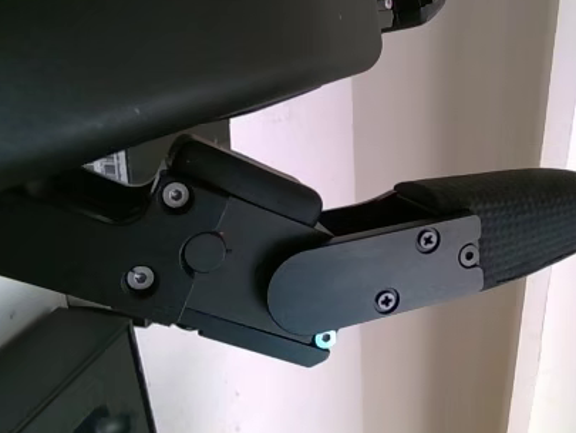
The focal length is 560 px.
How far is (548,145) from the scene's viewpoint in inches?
7.74

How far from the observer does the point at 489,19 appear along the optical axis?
201 mm

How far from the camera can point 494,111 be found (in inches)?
8.40

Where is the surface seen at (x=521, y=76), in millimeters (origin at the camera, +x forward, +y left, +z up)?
(203, -89, 53)

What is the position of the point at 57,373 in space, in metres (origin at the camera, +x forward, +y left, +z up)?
(0.092, 0.036, -0.025)

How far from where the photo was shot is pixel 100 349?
97 mm

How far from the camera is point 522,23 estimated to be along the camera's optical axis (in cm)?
19.5

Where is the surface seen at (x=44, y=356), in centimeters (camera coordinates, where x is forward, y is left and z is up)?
(9.5, 3.9, -2.3)

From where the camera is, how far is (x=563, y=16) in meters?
0.18

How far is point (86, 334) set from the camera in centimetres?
10.0

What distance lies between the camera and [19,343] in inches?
3.89

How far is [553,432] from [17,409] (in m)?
0.25

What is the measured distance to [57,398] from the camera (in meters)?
0.09
